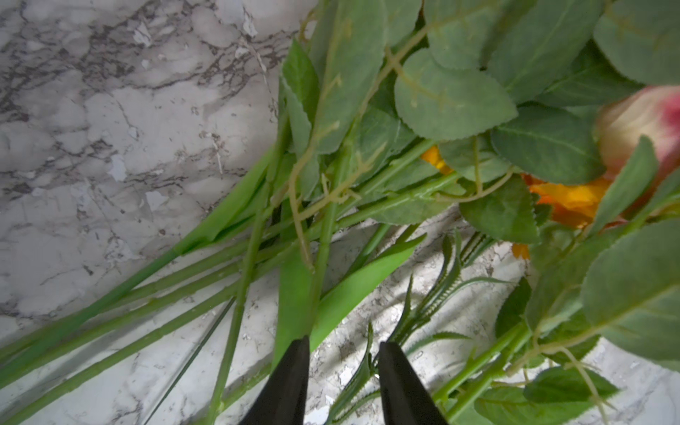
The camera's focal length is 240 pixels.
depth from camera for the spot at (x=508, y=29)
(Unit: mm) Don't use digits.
ninety-two millimetres
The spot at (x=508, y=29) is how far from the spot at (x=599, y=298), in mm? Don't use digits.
one hundred seven millimetres
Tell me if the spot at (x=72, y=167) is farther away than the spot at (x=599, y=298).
yes
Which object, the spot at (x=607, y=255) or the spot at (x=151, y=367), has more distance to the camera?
the spot at (x=151, y=367)
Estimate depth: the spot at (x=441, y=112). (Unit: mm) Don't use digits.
ninety-nine millimetres
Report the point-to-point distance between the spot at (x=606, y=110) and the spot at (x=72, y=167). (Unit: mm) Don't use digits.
two hundred fifty-one millimetres
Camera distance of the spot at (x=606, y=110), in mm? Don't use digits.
ninety-eight millimetres
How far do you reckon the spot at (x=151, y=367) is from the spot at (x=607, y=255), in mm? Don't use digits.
two hundred twenty-nine millimetres
